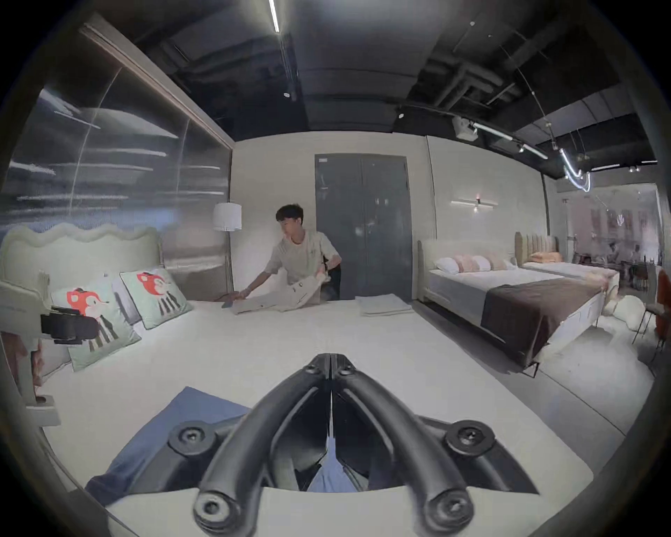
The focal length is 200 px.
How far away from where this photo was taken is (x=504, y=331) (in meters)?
1.121

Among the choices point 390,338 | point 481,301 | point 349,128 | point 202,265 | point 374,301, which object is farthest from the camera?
point 349,128

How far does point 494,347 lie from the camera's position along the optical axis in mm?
1329

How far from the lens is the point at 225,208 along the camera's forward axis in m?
1.972

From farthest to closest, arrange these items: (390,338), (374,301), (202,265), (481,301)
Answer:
(202,265), (481,301), (374,301), (390,338)

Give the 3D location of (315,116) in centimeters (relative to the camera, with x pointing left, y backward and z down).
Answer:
(29.6, -230.6, -220.2)

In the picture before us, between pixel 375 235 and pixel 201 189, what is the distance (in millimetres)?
2508

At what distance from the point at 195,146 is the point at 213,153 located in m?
0.433

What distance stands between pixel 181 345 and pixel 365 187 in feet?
9.481

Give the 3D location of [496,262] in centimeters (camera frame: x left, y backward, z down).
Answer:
(-246.0, -240.3, -11.6)

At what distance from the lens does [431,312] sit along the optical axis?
2402 millimetres

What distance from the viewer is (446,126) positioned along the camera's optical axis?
8.893 feet

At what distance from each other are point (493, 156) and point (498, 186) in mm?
652

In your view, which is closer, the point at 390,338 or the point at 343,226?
the point at 390,338

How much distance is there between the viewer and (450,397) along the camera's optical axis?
38.2cm

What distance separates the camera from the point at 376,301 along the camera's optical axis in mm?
1228

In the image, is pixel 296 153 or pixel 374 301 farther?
pixel 296 153

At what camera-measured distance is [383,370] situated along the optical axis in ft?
1.802

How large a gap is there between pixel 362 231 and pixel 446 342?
2.367 m

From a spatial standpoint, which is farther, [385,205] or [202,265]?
[385,205]

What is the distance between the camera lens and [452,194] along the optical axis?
2815 mm

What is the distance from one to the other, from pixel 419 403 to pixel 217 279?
2706 mm

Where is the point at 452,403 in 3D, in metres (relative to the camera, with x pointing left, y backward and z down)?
(-0.285, -0.359, 0.329)
